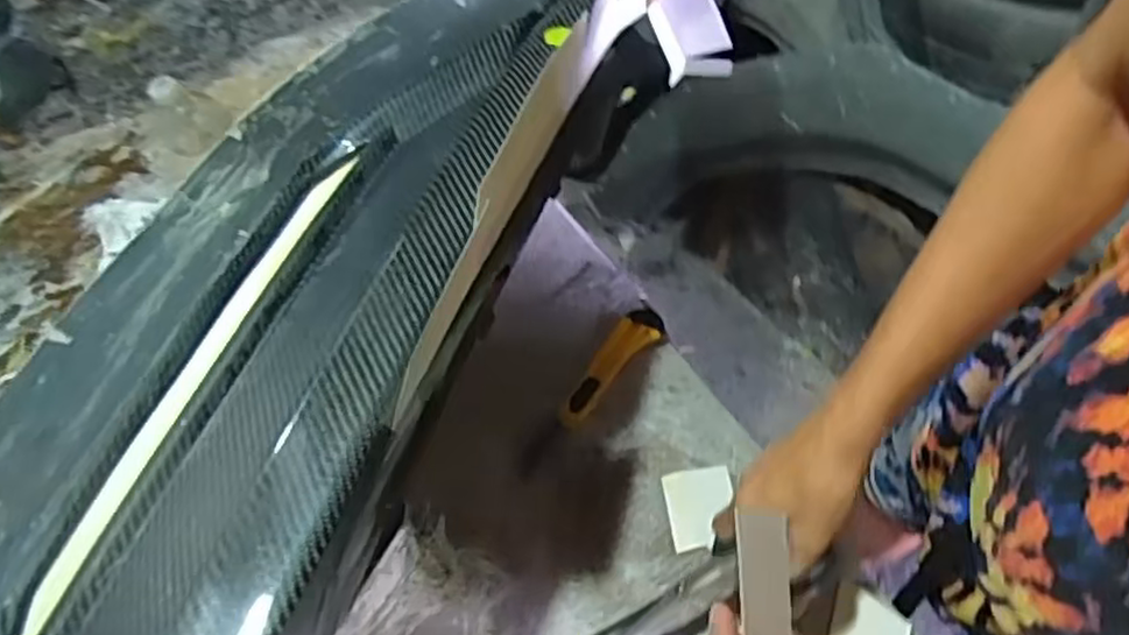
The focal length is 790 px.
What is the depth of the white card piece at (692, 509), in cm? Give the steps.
Edge pixels: (693, 468), (709, 548)
Real size across the line of sight ≈ 6.9 cm
Size in the image = sqrt((709 - 693)^2 + (548 - 468)^2) = 82 px
Distance from the camera = focal length * real size / size in the image = 790 * 6.9 / 82 = 66.5 cm
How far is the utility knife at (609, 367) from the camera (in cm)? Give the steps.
Edge pixels: (659, 316), (560, 418)
Real size across the line of sight ≈ 13.5 cm
Size in the image = sqrt((659 - 560)^2 + (418 - 316)^2) = 142 px
Distance from the camera = focal length * real size / size in the image = 790 * 13.5 / 142 = 75.1 cm
